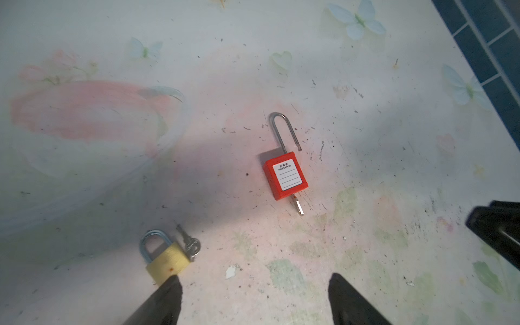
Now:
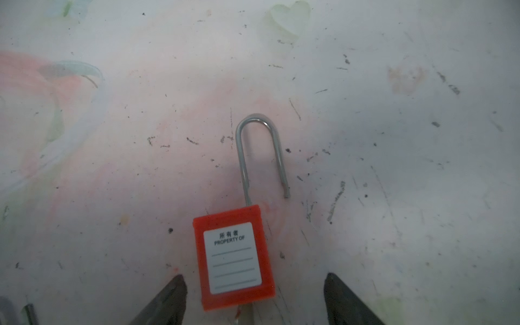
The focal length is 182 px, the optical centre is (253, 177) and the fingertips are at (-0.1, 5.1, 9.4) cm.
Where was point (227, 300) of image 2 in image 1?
[289, 192]
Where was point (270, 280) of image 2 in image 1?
[305, 181]
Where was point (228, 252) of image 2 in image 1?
[285, 172]
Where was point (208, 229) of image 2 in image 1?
[274, 164]
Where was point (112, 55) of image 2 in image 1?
[185, 82]
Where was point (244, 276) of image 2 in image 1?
[294, 181]
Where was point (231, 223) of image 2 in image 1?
[283, 160]
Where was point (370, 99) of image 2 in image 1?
[327, 101]
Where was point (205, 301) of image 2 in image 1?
[280, 194]
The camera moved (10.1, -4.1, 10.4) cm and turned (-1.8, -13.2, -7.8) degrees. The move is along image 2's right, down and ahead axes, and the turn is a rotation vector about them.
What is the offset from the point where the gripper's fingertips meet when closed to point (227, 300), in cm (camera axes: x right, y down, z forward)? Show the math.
Same point in image 1: (289, 192)
Lens distortion: small
With the camera's turn undone = (289, 192) rotated by (1.8, 13.2, 7.8) degrees = (333, 195)
Parallax in x = 333 − 227 = 106 px
Pixels from centre = 333 − 253 = 80 px
Depth = (focal length × move right − pixels from centre × move ahead) ÷ parallax = (182 × 10.1 − 80 × 10.4) ÷ 106 = (1838.2 − 832) ÷ 106 = 1006.2 ÷ 106 = 9.5 cm
Right of the camera ≈ -1.3 cm
Down from the camera ≈ 6.0 cm
From the fingertips = (right, down, depth) − fingertips = (-1.3, 6.0, 9.5) − (-0.1, 5.1, 9.4) = (-1.2, 0.9, 0.1) cm
Would closing now pinch that exact spot? yes
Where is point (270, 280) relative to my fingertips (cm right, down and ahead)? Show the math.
Same point in image 1: (305, 181)
Lens distortion: small, but non-square pixels can throw off triangulation
Estimated depth ≈ 9.6 cm
Right of the camera ≈ 0.9 cm
Down from the camera ≈ 5.0 cm
From the fingertips = (right, down, depth) − fingertips = (0.9, 5.0, 9.6) − (-0.1, 5.1, 9.4) = (1.0, -0.1, 0.2) cm
Would closing now pinch that exact spot? yes
